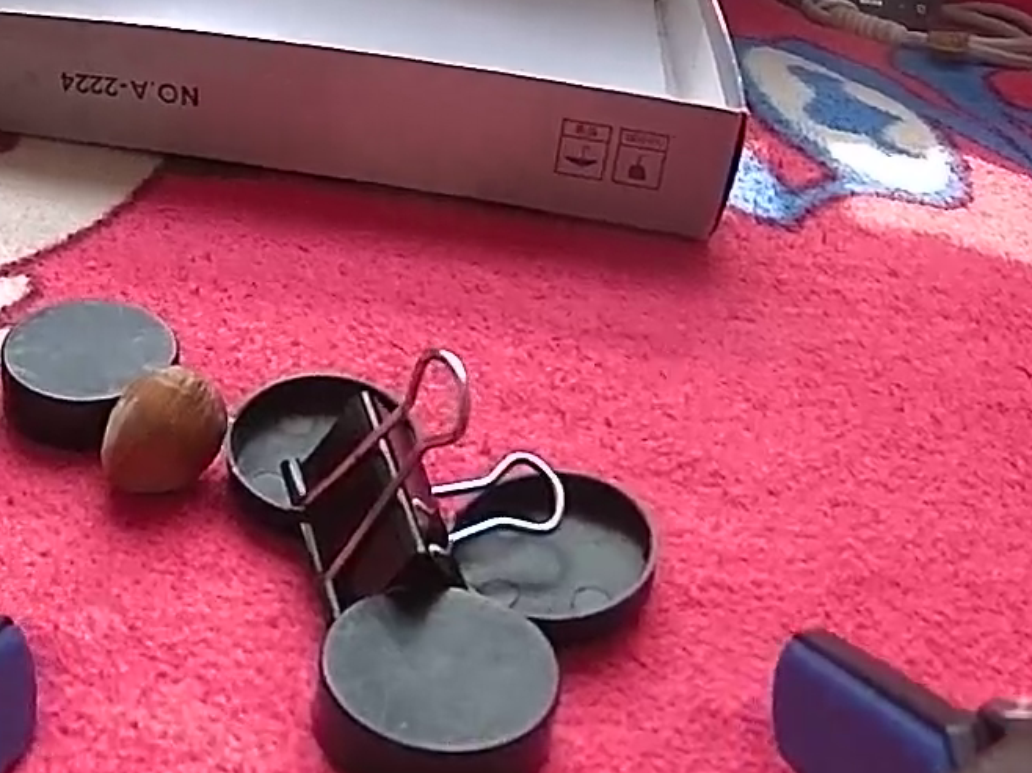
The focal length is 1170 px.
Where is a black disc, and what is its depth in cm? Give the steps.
Pixel: (432, 687)
Endpoints: (318, 684), (554, 708)
Apparent size = √((554 − 318)² + (708 − 684)²) = 237 px
Actual size ≈ 3.1 cm
Depth = focal length × actual size / apparent size = 1170 × 3.1 / 237 = 15.3 cm
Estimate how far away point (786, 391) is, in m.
0.232
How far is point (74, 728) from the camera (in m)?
0.146
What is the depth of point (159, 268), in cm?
24.9
